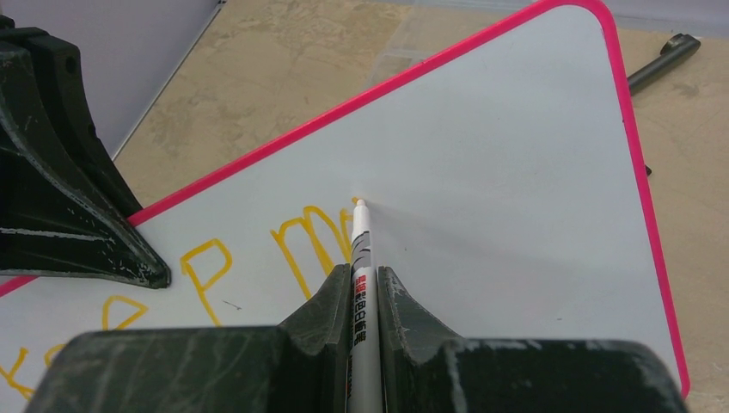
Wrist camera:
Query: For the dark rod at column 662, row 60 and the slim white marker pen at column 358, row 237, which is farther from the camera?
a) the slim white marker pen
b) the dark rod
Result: b)
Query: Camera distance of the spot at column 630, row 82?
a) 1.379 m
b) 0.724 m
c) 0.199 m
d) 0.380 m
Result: d)
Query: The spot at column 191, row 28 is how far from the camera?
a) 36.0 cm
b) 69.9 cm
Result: b)
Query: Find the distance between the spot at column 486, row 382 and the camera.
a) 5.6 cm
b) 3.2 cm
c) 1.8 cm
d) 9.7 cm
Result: b)
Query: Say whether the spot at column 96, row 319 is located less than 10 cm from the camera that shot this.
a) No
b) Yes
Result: a)
